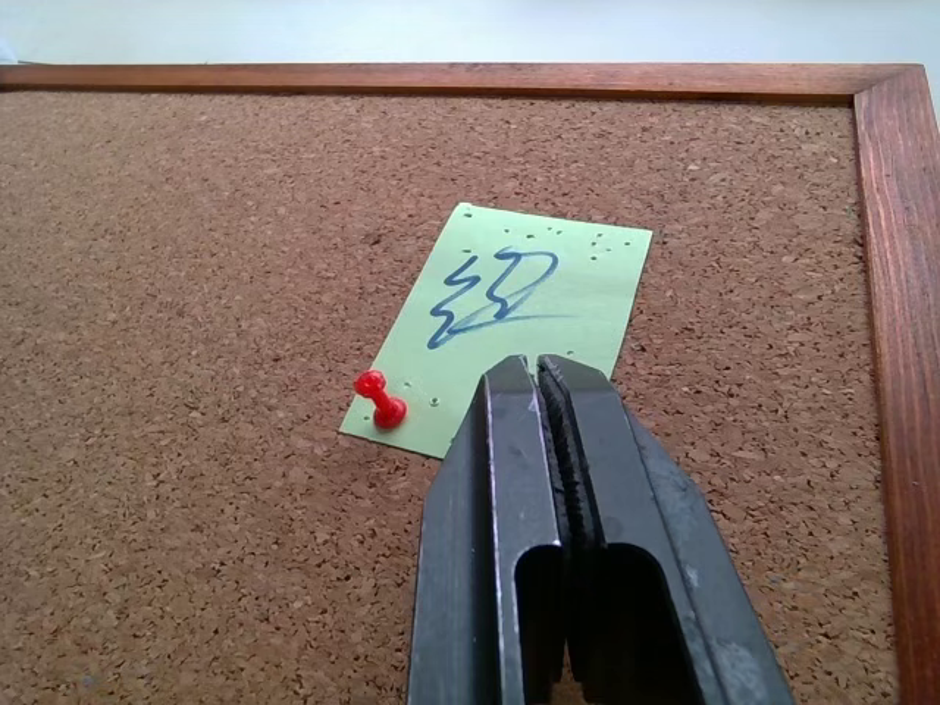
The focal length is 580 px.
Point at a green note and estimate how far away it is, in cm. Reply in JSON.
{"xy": [510, 282], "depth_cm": 14.4}
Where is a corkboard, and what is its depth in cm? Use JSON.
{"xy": [213, 253], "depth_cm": 17.0}
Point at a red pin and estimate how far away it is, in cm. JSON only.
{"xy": [370, 385], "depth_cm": 11.5}
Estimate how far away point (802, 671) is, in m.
0.09
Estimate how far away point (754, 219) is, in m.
0.14
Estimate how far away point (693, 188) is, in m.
0.15
